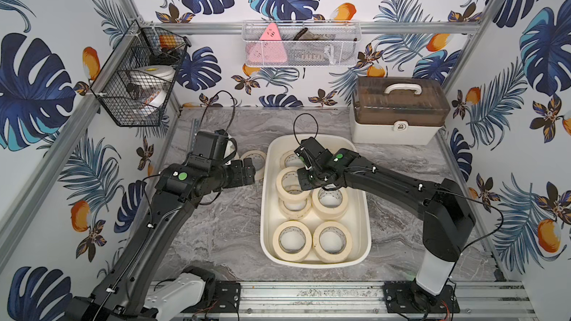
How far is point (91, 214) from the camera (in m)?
0.742
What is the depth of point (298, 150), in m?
0.688
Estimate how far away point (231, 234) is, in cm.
87.8
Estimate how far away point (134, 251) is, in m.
0.418
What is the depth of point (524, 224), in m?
0.776
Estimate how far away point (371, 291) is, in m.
0.775
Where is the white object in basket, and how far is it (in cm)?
(147, 83), 82.2 cm
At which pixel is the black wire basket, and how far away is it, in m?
(134, 84), 0.822 m
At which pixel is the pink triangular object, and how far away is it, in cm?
(270, 49), 88.6 cm
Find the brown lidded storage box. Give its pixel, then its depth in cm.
(399, 110), 93.7 cm
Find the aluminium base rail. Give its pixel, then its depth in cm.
(279, 298), 76.8 cm
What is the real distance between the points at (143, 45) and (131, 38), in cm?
5.9
